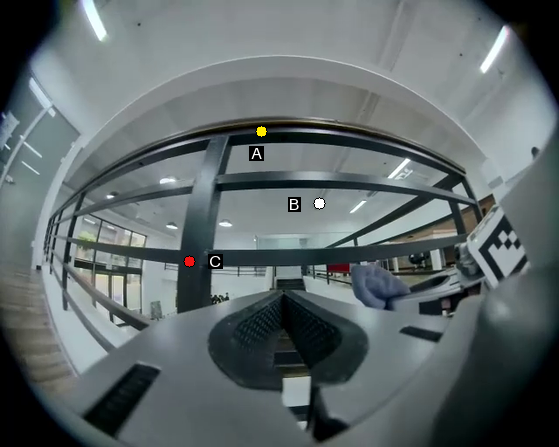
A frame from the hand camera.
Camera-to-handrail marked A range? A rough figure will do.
1 foot.

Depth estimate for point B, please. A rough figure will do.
20 feet.

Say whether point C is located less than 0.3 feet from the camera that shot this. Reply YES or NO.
NO.

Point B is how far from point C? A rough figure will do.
20 feet.

